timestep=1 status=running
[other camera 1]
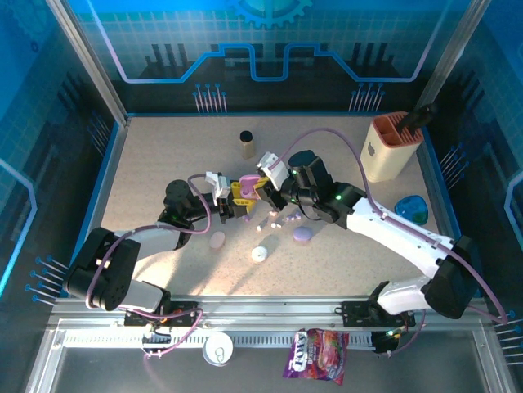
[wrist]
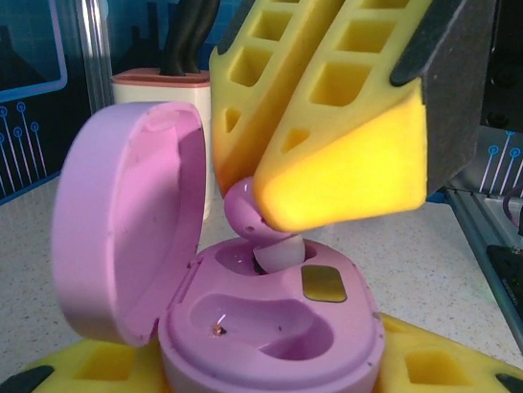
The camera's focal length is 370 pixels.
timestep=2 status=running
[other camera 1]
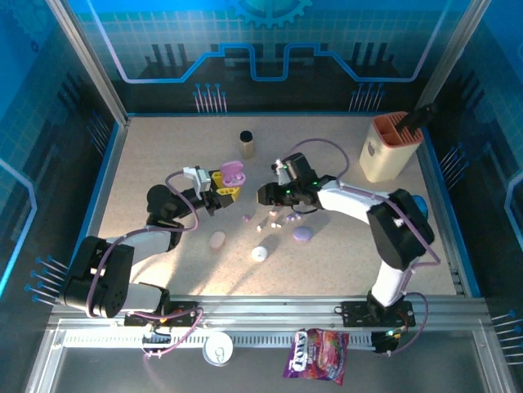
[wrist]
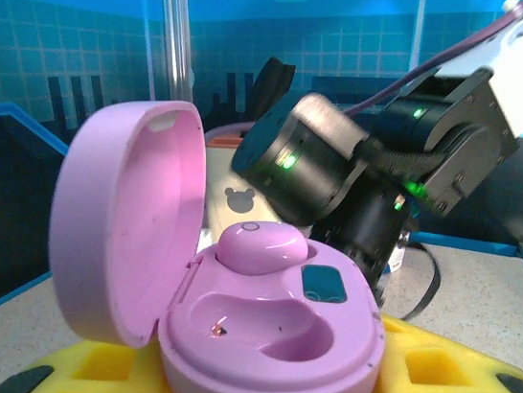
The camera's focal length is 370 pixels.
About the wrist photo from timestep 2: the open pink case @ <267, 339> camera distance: 2.5 inches.
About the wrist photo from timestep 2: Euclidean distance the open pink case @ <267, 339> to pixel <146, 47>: 32.0 inches.
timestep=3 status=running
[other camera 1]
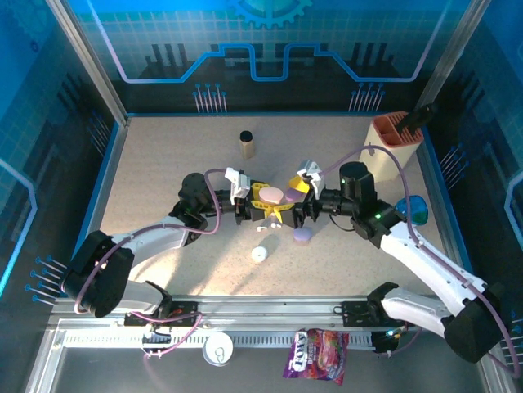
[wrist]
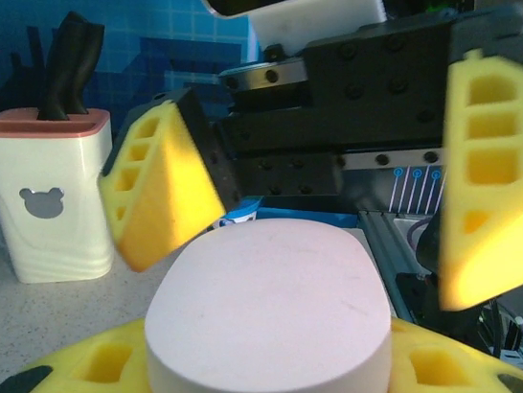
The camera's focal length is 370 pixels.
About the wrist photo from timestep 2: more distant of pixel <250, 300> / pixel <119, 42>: Pixel <119, 42>.
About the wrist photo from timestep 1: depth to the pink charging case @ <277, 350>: 2.5 inches.
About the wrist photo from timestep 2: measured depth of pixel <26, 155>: 22.4 inches.
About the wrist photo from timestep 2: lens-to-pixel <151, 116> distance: 2.4 inches.
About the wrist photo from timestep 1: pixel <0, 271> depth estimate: 17.1 inches.
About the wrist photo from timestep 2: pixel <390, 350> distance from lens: 2.6 inches.
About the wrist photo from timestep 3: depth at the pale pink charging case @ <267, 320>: 2.1 inches.
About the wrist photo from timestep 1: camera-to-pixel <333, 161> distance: 2.8 inches.
